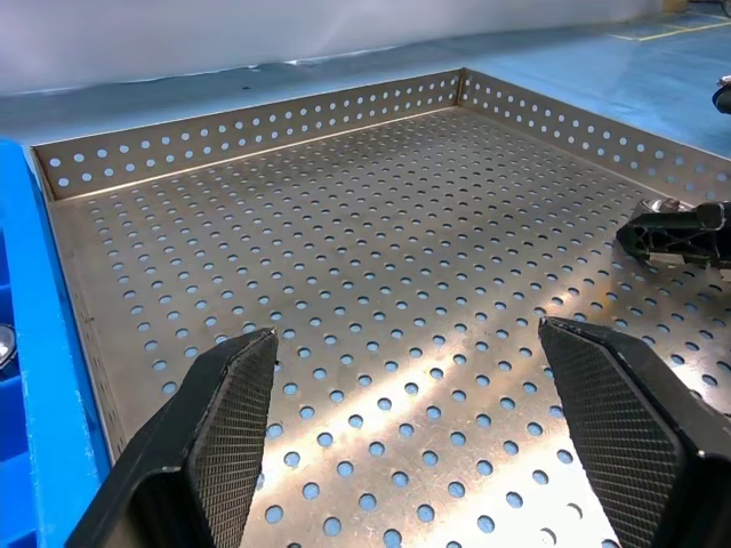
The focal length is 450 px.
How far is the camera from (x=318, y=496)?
0.553ft

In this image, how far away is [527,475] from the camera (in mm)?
178

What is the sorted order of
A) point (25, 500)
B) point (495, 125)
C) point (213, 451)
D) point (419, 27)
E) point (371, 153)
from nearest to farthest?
point (213, 451) → point (25, 500) → point (371, 153) → point (495, 125) → point (419, 27)

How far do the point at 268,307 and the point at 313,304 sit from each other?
0.024 metres

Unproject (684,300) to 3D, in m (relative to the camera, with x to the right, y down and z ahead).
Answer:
(0.189, 0.015, 0.262)

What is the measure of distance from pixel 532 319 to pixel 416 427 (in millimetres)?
97

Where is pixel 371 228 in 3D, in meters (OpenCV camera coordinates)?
(0.004, -0.032, 0.304)

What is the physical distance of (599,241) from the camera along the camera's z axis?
30.5 cm

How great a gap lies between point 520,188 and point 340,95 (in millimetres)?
181

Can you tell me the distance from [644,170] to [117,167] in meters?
0.417

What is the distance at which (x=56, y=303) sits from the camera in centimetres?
15.2

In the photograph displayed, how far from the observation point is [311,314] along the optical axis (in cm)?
24.2

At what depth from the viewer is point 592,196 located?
35.1cm

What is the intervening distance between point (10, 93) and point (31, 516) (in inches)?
18.11

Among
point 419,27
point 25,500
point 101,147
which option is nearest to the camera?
point 25,500

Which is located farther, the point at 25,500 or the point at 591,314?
the point at 591,314

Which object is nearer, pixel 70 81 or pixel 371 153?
pixel 371 153

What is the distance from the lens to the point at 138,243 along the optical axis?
28.2 centimetres

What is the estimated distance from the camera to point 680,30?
0.867 metres

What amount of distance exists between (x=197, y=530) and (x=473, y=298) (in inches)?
8.37

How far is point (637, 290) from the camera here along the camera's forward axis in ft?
0.878

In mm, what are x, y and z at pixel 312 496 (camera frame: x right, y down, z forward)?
(-20, 84, 169)

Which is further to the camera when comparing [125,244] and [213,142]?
[213,142]
